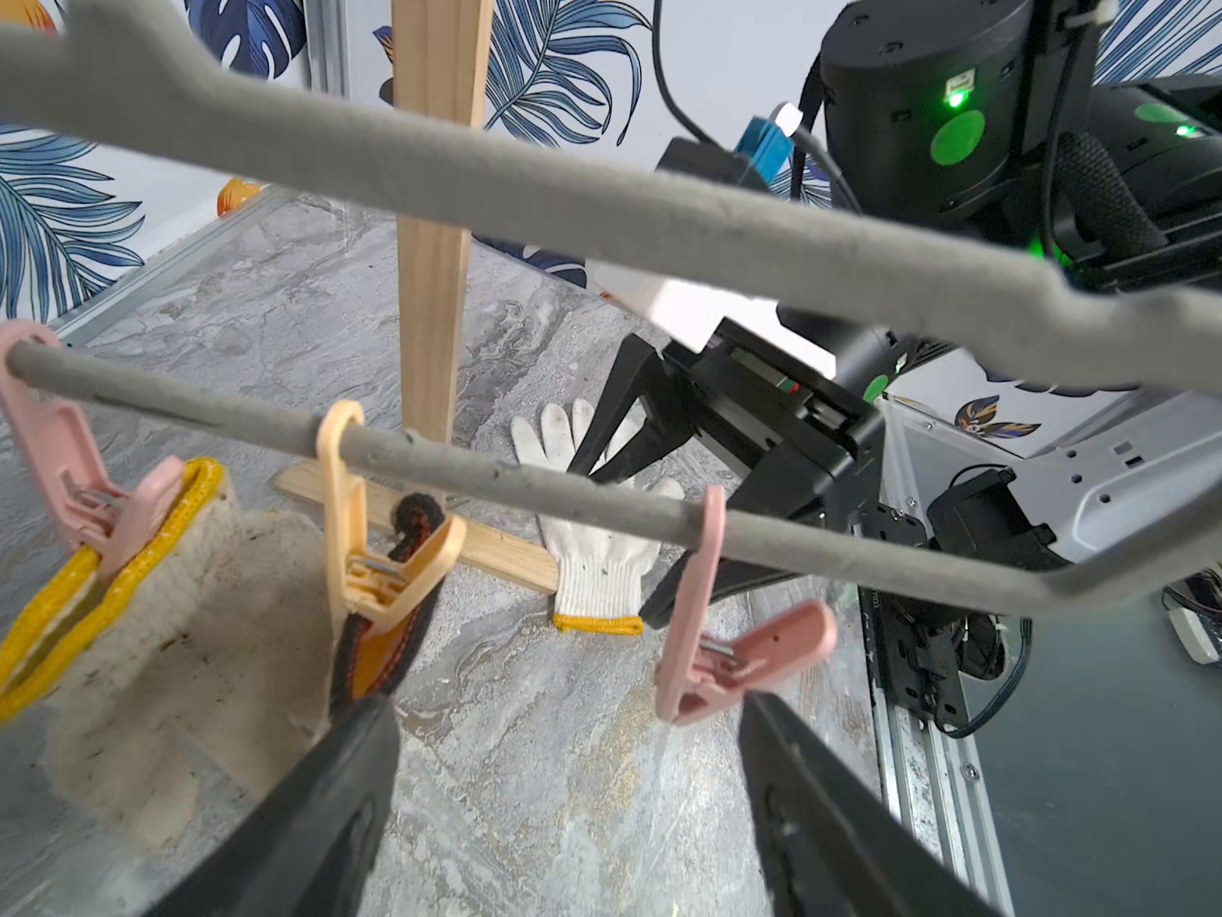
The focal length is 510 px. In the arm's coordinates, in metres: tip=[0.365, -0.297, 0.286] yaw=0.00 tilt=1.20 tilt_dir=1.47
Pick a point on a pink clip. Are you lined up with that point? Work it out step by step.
Pink clip: pixel (102, 517)
Where the gripper would land, going straight down: (453, 852)
Error right in the image ≈ -0.128 m
Error up in the image ≈ 0.056 m
Image right, in the arm's axes = (cos(yaw), sin(yaw)) = (cos(0.00), sin(0.00)) = (1.000, 0.000)
Image up, in the arm's axes = (-sin(yaw), cos(yaw)) = (0.000, 1.000)
Move = error right · image right + error up · image up = -0.128 · (1.000, 0.000) + 0.056 · (0.000, 1.000) = (-0.128, 0.056) m
Target = tip + move = (0.365, -0.297) + (-0.128, 0.056) = (0.237, -0.241) m
Distance to move = √((-0.128)² + 0.056²) = 0.140 m
Lined up (within 0.02 m)? 0.140 ≥ 0.02, so no
